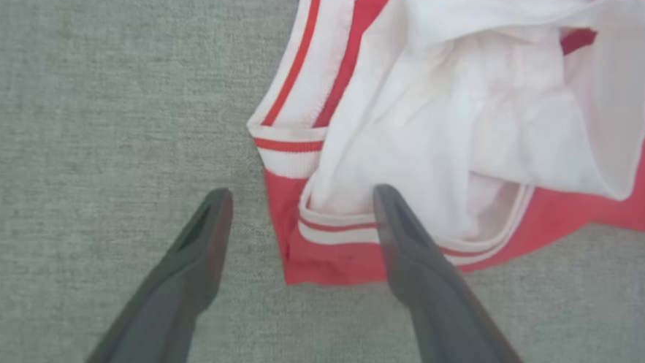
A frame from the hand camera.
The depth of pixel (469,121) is 0.12 m.
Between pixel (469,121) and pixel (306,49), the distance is 0.07 m.
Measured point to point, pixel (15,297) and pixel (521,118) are 0.18 m apart.
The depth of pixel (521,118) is 0.12 m.
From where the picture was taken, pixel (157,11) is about 0.13 m away.
